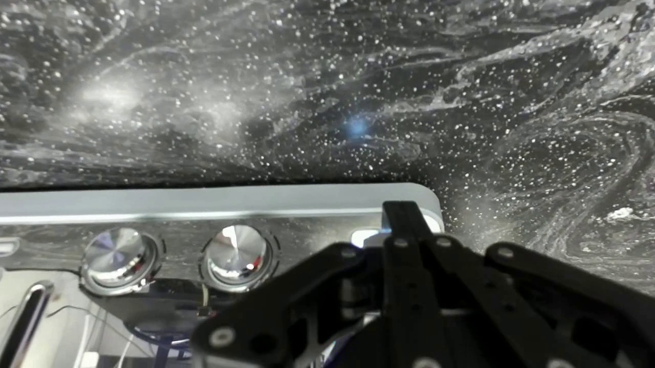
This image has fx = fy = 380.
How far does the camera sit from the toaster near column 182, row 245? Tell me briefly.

Along the camera's viewing axis, the toaster near column 182, row 245 is 195 mm out.

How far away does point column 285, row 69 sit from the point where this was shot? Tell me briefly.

The range from the camera to point column 285, row 69 is 166 mm.

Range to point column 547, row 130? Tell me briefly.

Point column 547, row 130 has a depth from the camera of 195 mm.

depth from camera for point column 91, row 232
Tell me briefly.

Relative to the camera, point column 91, row 232 sits at a depth of 194 mm.

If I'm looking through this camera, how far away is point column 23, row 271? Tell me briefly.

Seen from the camera, point column 23, row 271 lies at a depth of 183 mm.

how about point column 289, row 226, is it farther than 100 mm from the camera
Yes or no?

Yes.

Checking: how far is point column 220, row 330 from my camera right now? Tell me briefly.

Relative to the camera, point column 220, row 330 sits at a depth of 87 mm.

